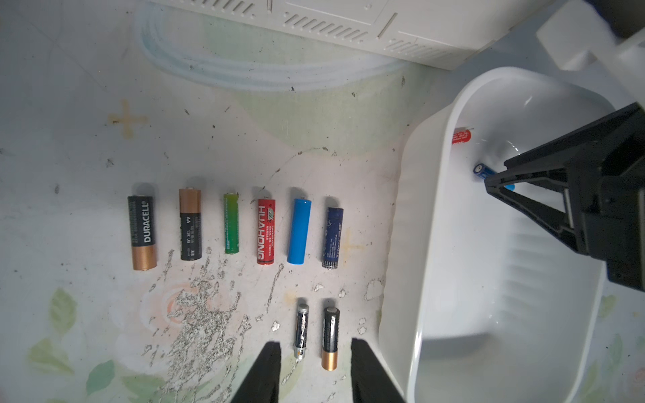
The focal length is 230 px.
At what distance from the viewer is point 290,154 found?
18.1cm

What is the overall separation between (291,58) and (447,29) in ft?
0.365

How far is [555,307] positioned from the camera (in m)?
0.195

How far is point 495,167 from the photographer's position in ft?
0.715

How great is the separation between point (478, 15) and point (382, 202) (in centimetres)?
13.0

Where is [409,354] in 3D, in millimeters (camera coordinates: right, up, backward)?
(61, -86, -147)

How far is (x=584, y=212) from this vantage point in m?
0.120

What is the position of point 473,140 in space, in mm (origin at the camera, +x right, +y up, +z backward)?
(147, 63, -210)

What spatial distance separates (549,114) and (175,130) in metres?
0.284

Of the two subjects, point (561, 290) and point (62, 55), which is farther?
point (561, 290)

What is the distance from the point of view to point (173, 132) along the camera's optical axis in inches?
6.38

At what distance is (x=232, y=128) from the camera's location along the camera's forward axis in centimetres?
17.0

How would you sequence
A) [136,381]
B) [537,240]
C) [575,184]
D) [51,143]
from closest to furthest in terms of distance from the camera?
[575,184]
[51,143]
[136,381]
[537,240]

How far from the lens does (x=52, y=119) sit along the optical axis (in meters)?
0.147

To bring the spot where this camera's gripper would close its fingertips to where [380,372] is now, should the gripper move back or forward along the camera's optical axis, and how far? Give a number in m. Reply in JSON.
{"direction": "back", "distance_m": 0.025}

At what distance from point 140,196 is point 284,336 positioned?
14.9cm

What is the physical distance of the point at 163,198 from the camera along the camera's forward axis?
0.165 m

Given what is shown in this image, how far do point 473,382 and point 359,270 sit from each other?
157 millimetres

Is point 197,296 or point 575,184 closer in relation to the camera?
point 575,184

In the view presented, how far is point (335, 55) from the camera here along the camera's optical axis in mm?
179

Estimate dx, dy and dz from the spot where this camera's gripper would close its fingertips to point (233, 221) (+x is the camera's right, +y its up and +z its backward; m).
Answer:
(-0.062, 0.045, -0.073)

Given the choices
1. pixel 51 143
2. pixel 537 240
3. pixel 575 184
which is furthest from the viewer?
pixel 537 240

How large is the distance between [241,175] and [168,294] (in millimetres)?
101

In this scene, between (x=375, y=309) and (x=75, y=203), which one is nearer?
(x=75, y=203)

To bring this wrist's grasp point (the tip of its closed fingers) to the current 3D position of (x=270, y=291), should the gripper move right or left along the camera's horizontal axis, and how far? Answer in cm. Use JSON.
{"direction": "left", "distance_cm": 3.8}

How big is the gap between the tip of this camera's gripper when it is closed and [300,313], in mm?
97

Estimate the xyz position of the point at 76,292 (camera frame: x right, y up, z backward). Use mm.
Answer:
(-170, -52, -160)
